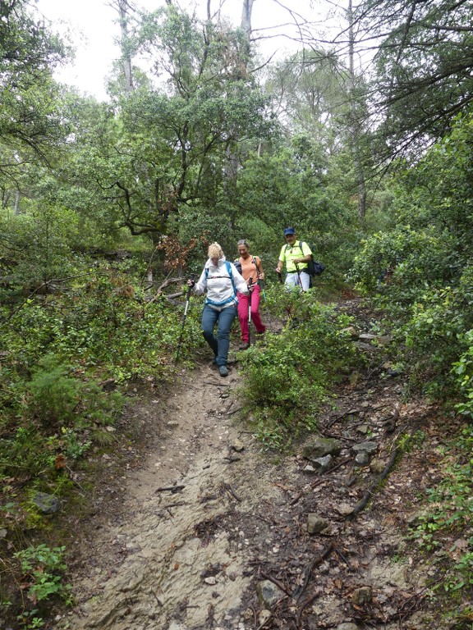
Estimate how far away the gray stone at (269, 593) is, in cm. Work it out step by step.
Opposite edges: (258, 582), (277, 602)
Actual size ≈ 22.0 cm
Size in the image = √((277 - 258)² + (602 - 582)²) = 28 px
Focal length ≈ 390 px
Distance from the camera = focal length · actual size / size in the image = 390 · 22.0 / 28 = 306.4 cm
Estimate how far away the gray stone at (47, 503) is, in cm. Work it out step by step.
Opposite edges: (32, 503), (60, 503)
Actual size ≈ 26.3 cm
Size in the image = 60 - 32 = 28 px
Distance from the camera = focal length · actual size / size in the image = 390 · 26.3 / 28 = 366.3 cm
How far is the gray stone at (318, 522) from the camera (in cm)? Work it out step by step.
Opposite edges: (306, 524), (328, 524)
Actual size ≈ 20.2 cm
Size in the image = 328 - 306 = 22 px
Distance from the camera = focal length · actual size / size in the image = 390 · 20.2 / 22 = 358.1 cm
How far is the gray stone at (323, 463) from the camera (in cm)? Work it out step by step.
Opposite edges: (312, 465), (332, 459)
Actual size ≈ 23.7 cm
Size in the image = √((332 - 312)² + (465 - 459)²) = 21 px
Distance from the camera = focal length · actual size / size in the image = 390 · 23.7 / 21 = 440.1 cm
